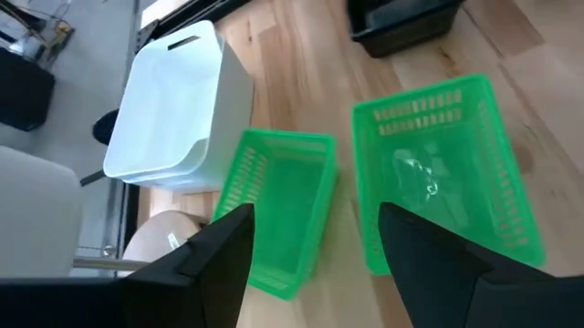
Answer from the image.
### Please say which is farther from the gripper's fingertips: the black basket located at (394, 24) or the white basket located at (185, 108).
The white basket.

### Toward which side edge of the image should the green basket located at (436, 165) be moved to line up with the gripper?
Left.

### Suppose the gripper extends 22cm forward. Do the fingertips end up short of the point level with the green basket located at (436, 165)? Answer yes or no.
No.

